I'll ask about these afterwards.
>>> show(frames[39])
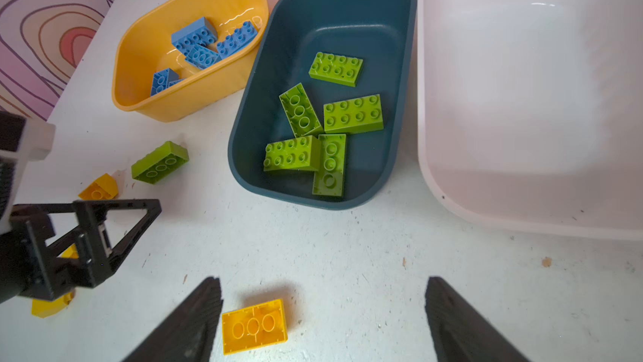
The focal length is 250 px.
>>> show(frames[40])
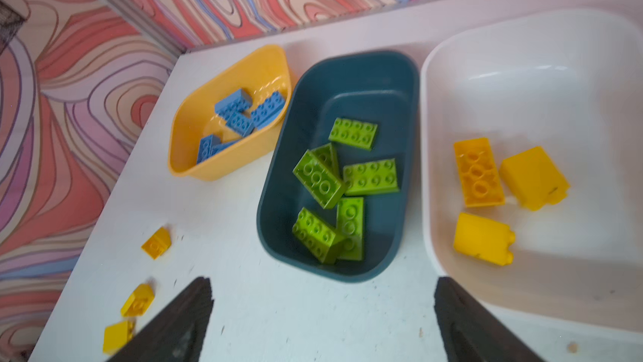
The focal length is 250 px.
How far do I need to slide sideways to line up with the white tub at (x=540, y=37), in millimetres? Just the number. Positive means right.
225

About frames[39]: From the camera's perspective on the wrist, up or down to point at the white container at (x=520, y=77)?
up

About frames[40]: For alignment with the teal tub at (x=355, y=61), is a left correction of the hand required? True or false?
false

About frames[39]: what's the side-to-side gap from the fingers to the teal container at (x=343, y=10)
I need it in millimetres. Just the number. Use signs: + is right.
36

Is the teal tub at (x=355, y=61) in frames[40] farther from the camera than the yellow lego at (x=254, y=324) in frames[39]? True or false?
true

